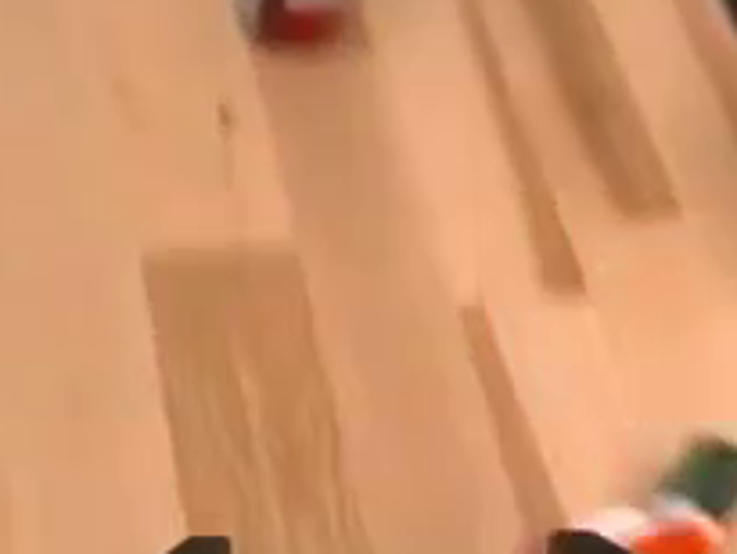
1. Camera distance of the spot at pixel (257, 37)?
The depth is 38.9 cm.
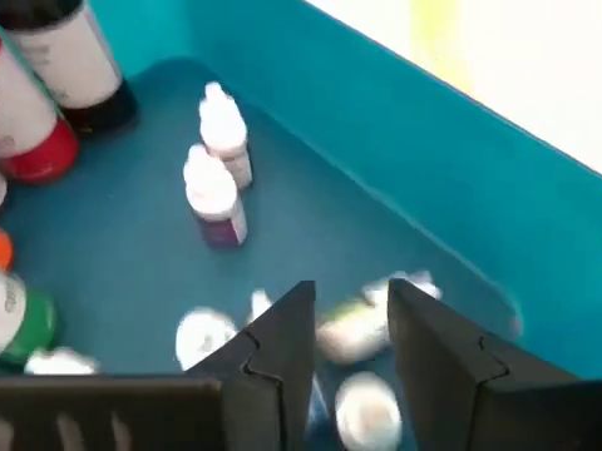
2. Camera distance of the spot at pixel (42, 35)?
The depth is 15.7 cm.
